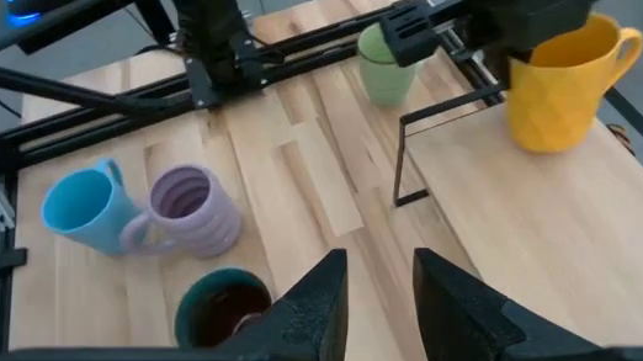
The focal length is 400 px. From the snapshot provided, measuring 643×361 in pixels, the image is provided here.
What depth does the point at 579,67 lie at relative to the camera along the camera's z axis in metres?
0.292

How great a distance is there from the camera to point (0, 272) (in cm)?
56.4

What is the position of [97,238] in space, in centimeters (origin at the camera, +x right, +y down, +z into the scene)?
(-27.3, 7.1, 50.3)

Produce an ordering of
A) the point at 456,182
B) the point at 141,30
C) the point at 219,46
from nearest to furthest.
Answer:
the point at 456,182
the point at 219,46
the point at 141,30

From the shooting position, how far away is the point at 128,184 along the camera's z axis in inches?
24.32

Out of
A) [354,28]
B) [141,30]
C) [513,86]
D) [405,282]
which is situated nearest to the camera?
[513,86]

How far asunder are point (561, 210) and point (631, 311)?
9.8cm

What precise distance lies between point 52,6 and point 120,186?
1.639ft

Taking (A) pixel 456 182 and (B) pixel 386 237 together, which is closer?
(A) pixel 456 182

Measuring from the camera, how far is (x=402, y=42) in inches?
11.28

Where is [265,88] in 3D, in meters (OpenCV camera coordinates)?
(-0.094, -0.156, 0.691)

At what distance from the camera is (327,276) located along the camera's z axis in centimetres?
8.6

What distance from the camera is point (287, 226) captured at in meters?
0.546

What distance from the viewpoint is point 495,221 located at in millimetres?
355

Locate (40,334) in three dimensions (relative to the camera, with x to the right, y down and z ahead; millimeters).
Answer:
(-351, 193, 511)

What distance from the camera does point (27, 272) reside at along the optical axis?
0.560 metres

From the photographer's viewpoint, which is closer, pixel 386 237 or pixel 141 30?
pixel 386 237

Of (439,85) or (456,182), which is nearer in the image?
(456,182)

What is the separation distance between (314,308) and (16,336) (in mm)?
609

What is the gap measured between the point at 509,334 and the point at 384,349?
424mm

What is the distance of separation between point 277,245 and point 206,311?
13.6 cm

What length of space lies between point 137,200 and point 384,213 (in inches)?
14.21

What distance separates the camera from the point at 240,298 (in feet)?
1.452
